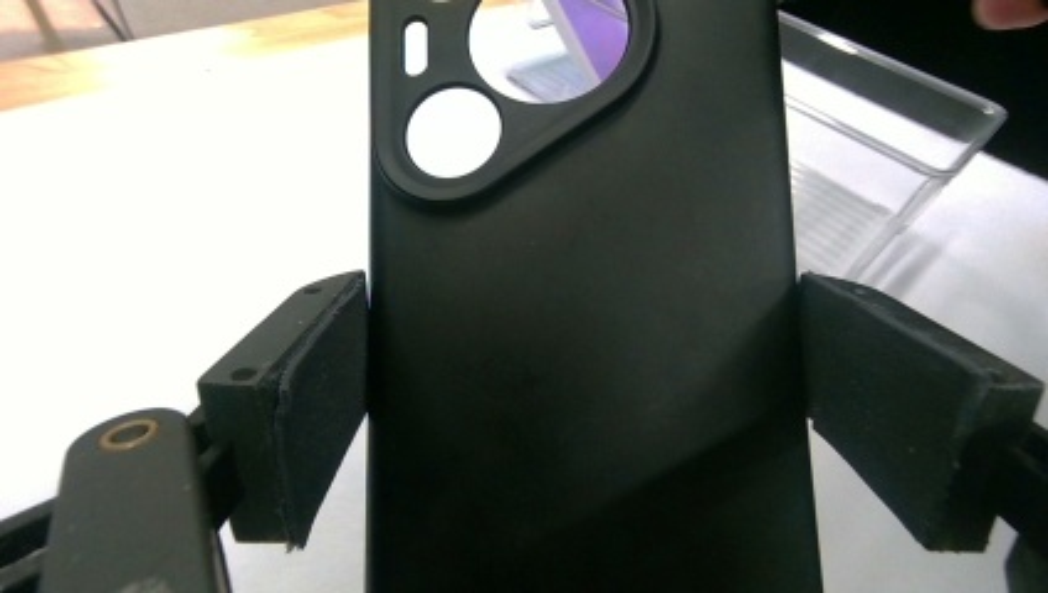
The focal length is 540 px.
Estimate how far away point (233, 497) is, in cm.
6.5
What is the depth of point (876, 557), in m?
0.182
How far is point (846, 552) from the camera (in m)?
0.182
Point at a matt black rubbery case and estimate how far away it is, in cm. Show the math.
Position in the image: (587, 465)
Edges: (371, 296), (794, 296)
Apparent size = 794 - 371 = 423 px
True size ≈ 7.4 cm
Depth = focal length × true size / apparent size = 540 × 7.4 / 423 = 9.4 cm
